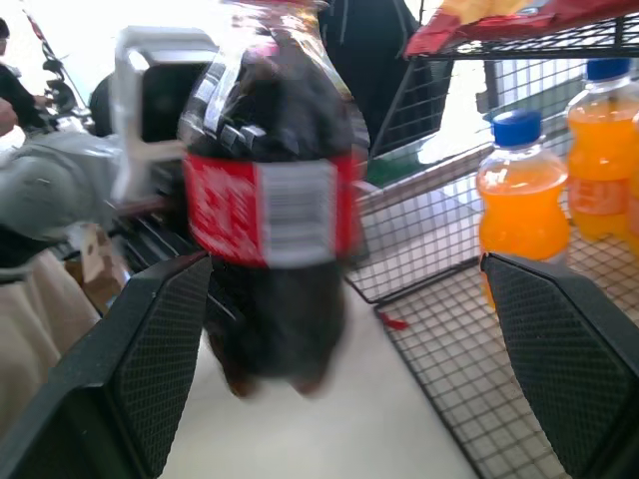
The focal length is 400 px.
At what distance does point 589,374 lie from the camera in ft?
0.207

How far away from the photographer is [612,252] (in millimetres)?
339

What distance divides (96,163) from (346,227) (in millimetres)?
182

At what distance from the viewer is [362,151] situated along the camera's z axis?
0.412ft

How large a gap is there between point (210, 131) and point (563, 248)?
26.7cm

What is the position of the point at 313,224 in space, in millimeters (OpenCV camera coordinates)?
(0, -4, 119)

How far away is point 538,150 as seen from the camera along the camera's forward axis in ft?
0.835

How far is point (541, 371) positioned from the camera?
0.252ft

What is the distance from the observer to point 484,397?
10.50 inches

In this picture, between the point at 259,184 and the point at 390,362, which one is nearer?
the point at 259,184

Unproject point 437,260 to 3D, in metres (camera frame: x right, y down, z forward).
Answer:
(0.126, 0.023, 0.403)

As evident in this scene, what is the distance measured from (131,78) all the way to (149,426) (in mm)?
134

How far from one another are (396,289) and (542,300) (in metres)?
0.317

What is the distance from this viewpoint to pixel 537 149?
25.4cm

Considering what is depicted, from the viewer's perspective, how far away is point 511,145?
0.257m

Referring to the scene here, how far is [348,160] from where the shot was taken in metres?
0.119

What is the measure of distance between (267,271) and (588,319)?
0.084 metres

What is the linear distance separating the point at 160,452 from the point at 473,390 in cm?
25.7

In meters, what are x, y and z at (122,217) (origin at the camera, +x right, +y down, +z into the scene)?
(-0.079, -0.009, 0.162)

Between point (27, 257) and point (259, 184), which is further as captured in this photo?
point (27, 257)

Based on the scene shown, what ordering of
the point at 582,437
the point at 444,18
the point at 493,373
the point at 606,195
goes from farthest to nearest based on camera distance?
the point at 606,195
the point at 493,373
the point at 444,18
the point at 582,437

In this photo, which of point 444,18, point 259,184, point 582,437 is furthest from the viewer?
point 444,18

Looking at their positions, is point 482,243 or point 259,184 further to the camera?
point 482,243
